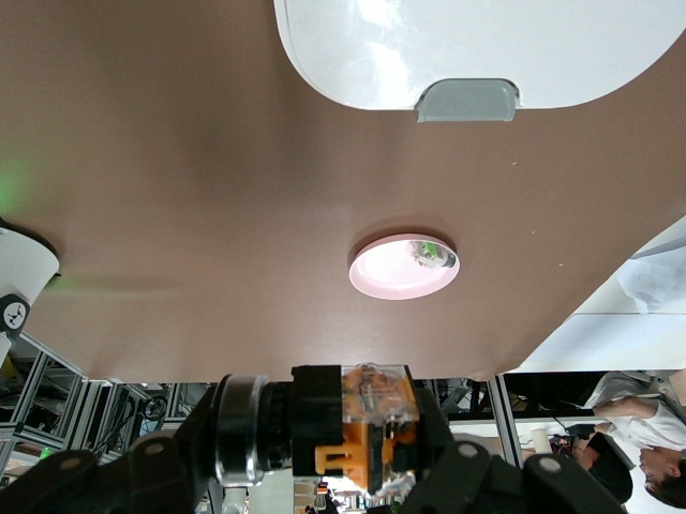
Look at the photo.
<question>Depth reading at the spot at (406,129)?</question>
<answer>470 mm</answer>
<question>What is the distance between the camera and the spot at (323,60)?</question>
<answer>245 mm</answer>
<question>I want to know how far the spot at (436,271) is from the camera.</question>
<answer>698 mm</answer>
